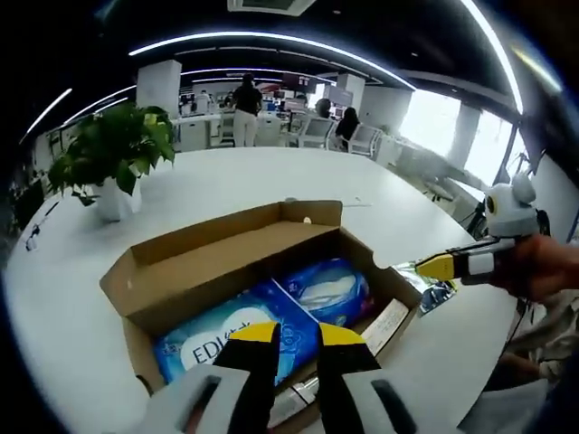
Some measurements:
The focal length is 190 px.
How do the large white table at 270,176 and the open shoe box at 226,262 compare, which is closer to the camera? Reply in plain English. Of the large white table at 270,176 and the open shoe box at 226,262, the one in front from the camera's view is the open shoe box.
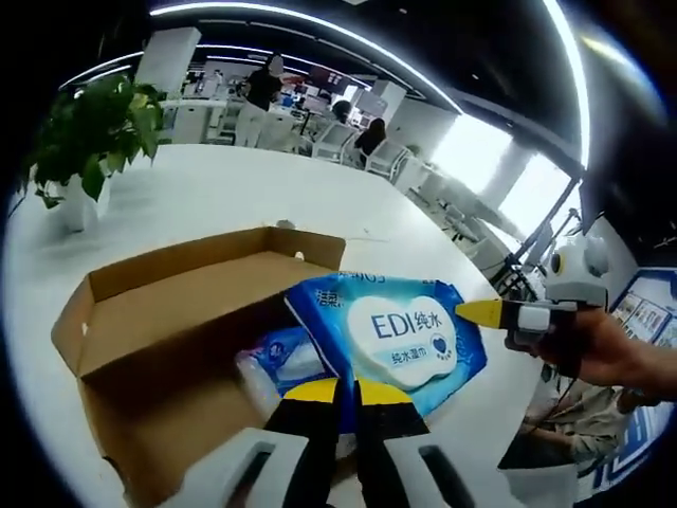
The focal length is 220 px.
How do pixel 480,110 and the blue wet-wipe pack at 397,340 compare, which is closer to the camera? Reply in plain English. Of pixel 480,110 and the blue wet-wipe pack at 397,340, the one in front from the camera's view is the blue wet-wipe pack at 397,340.
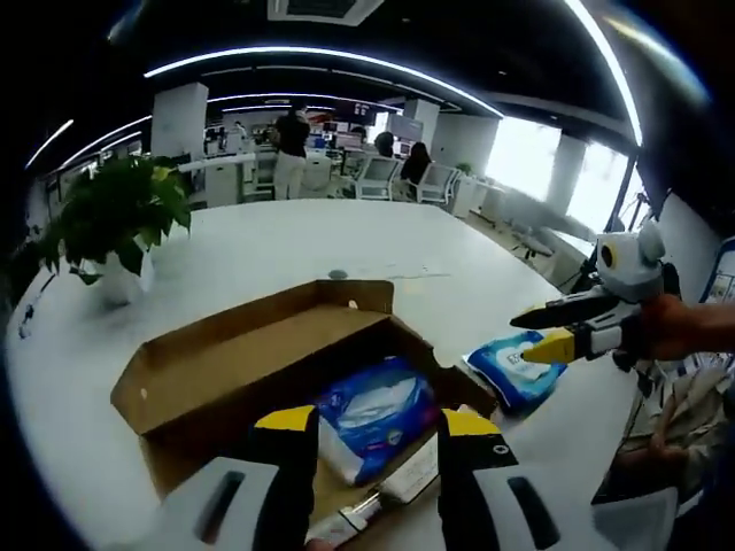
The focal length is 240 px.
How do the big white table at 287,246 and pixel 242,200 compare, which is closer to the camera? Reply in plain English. Of the big white table at 287,246 and pixel 242,200, the one in front from the camera's view is the big white table at 287,246.
